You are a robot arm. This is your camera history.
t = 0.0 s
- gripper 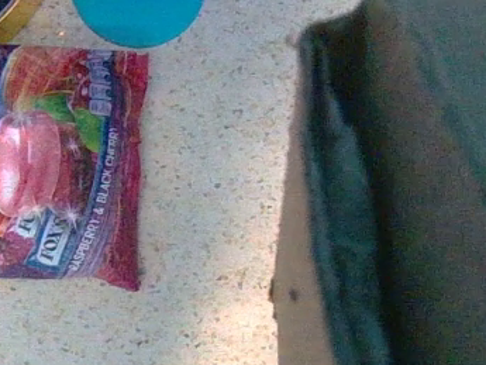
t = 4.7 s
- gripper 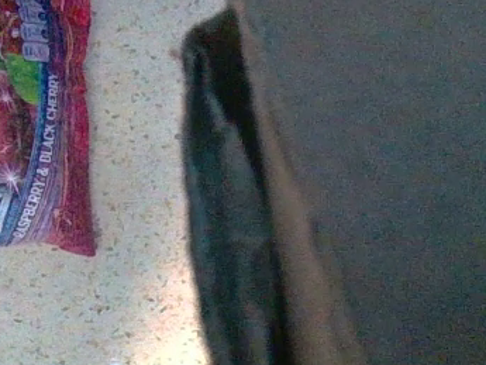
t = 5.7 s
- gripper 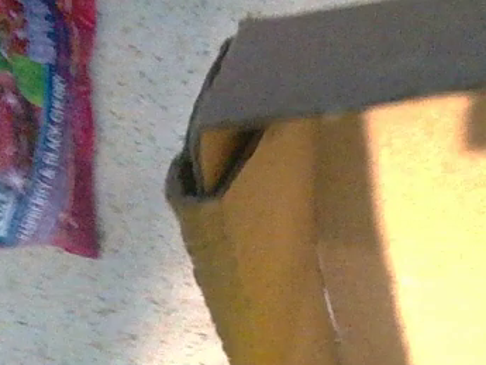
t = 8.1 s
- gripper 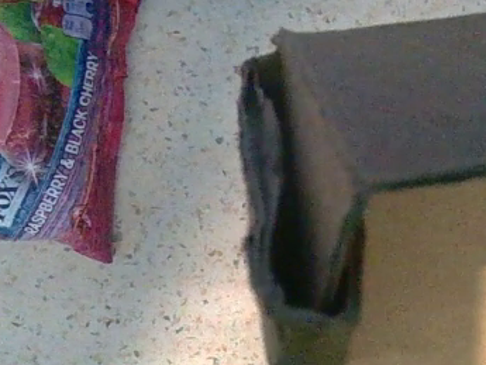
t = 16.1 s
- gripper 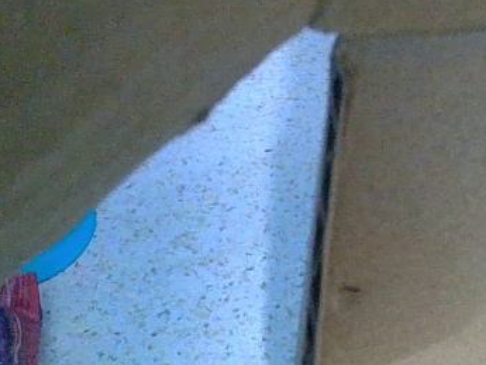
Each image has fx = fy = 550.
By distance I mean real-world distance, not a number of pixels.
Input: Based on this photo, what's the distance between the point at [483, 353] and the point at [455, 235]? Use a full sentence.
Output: distance from the point at [483, 353] to the point at [455, 235] is roughly 1.7 in
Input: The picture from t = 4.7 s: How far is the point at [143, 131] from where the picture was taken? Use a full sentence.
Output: The point at [143, 131] is at a depth of 11.1 in.
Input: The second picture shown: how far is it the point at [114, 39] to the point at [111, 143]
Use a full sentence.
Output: The real-world distance between the point at [114, 39] and the point at [111, 143] is approximately 2.0 in.
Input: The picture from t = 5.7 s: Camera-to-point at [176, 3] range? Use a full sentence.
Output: Seen from the camera, the point at [176, 3] lies at a depth of 11.0 in.
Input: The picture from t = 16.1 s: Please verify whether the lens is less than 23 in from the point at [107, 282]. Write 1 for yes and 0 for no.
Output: 1
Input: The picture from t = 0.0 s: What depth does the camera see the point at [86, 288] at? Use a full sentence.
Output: From the lens, the point at [86, 288] is about 12.0 in away.
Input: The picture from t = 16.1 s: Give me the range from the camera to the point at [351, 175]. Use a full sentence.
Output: The point at [351, 175] is at a depth of 2.7 in.
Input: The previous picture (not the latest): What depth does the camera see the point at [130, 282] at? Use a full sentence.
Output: The point at [130, 282] sits 9.9 in from the camera.
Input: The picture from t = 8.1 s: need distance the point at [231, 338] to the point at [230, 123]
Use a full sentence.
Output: Between the point at [231, 338] and the point at [230, 123], the distance is 3.9 in.
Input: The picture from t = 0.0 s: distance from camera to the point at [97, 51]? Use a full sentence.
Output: By my estimate, the point at [97, 51] is 11.4 in from the camera.
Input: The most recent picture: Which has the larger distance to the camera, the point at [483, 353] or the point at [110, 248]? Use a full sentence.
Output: Measured from the camera, the farther of the point at [483, 353] and the point at [110, 248] is the point at [110, 248].
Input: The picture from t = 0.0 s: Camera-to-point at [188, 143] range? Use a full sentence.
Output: The point at [188, 143] sits 12.4 in from the camera.
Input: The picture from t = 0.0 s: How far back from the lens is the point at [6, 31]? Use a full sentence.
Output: The camera is separated from the point at [6, 31] by 12.0 in.
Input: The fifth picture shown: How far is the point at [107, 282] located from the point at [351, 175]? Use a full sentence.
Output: The segment joining the point at [107, 282] and the point at [351, 175] has a length of 8.5 in.
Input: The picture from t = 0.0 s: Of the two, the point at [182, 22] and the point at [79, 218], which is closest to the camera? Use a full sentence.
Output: The point at [182, 22] and the point at [79, 218] differ in depth, and the closer of them is the point at [79, 218].
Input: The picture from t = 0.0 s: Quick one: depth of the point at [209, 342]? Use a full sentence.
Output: The point at [209, 342] appears at a camera distance of 11.9 in.
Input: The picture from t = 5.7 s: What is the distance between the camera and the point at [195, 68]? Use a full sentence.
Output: From where the picture was taken, the point at [195, 68] is about 11.1 in away.
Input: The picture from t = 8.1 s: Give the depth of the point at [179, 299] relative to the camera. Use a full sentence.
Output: Relative to the camera, the point at [179, 299] sits at a depth of 10.0 in.
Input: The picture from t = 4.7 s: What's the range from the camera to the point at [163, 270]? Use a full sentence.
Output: The camera sees the point at [163, 270] at a depth of 11.2 in.
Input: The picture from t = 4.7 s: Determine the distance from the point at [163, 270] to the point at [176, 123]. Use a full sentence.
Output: Taking depth into account, the point at [163, 270] and the point at [176, 123] are 3.0 in apart.
